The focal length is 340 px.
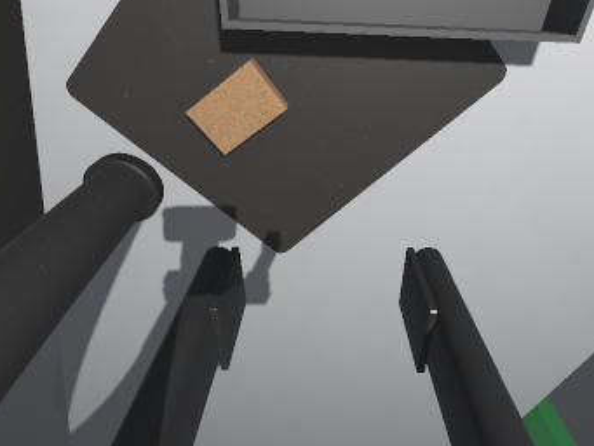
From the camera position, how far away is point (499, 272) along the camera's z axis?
1.673 ft

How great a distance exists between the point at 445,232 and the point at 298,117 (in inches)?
10.30

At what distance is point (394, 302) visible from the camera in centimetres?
55.4

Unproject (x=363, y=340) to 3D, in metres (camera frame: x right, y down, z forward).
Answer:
(0.119, 0.201, 0.609)

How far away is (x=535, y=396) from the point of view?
0.690 metres

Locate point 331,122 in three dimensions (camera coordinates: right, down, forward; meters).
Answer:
(0.043, -0.118, 0.387)

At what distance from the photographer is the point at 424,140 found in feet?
1.292

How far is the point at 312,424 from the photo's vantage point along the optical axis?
0.770 m

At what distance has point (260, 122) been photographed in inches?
14.52

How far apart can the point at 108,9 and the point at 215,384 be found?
0.633 m

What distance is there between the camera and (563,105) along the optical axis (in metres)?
0.364

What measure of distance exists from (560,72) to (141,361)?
0.769m

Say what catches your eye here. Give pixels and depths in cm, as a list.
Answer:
- box (237, 107): 36.0 cm

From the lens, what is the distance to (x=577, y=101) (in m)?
0.361
